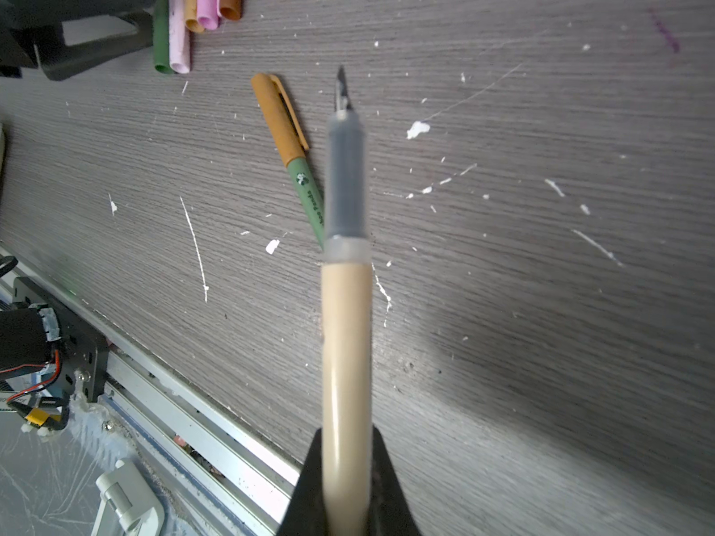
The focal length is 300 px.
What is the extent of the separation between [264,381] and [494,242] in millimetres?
158

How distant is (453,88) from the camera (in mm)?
140

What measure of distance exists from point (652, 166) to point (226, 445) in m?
0.272

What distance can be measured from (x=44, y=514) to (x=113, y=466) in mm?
196

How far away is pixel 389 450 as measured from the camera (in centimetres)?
15.8

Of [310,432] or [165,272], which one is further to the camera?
[165,272]

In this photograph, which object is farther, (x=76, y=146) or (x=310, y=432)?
(x=76, y=146)

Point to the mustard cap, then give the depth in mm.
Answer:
[280,116], 170 mm

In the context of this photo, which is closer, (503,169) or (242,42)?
(503,169)

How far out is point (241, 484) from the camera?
0.204m

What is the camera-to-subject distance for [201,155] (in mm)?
214

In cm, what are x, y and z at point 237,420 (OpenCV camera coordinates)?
(-8.5, 10.1, 20.8)

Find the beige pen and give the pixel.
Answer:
(347,343)

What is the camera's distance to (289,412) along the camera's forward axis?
0.187 m

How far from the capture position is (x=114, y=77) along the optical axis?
0.852 feet

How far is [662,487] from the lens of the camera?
0.113 m

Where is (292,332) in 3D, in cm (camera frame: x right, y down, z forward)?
(-4.1, 3.7, 18.4)

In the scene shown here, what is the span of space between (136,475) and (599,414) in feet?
1.061

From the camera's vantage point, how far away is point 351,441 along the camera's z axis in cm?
5.8
